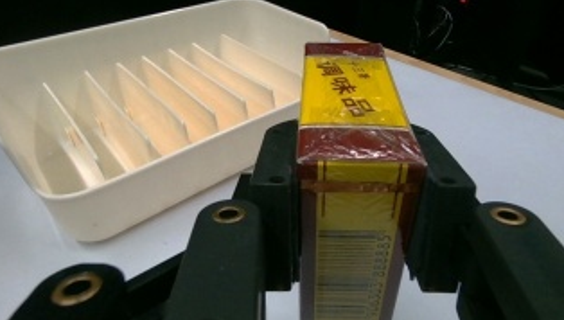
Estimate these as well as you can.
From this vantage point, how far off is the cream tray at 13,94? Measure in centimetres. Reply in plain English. From where the picture was taken, the cream tray at 13,94 is about 29.6 centimetres away.
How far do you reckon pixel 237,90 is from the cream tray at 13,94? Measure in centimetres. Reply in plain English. Going straight from pixel 237,90 to the cream tray at 13,94 covers 16.2 centimetres.
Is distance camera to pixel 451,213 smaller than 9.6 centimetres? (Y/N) Y
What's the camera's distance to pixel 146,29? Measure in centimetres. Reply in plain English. Along the camera's viewing axis, pixel 146,29 is 33.5 centimetres out.
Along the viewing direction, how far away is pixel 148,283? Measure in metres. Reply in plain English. Measured from the camera, pixel 148,283 is 0.070 metres away.
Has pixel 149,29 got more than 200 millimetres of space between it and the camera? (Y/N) Y
